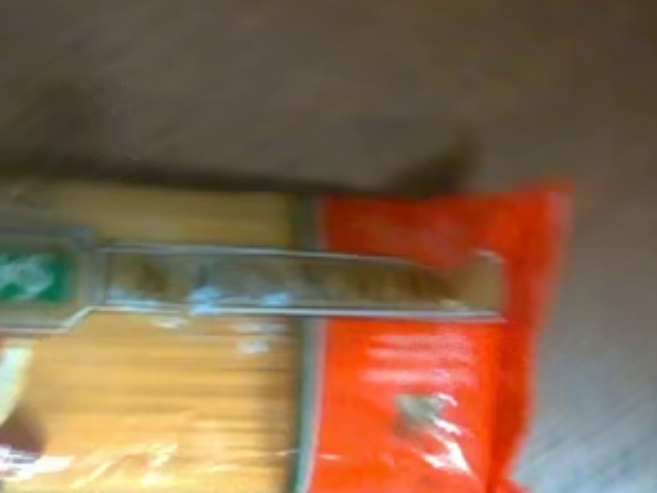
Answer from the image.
Compare the depth of point (250, 388) and point (442, 127); which is closer to the camera? Return JSON.
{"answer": "point (250, 388)"}
Compare the depth of point (241, 91) and point (37, 455); which is closer to the camera? Return JSON.
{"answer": "point (37, 455)"}
Compare the depth of point (653, 476) and point (246, 253); which is closer to the camera? Return JSON.
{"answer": "point (246, 253)"}
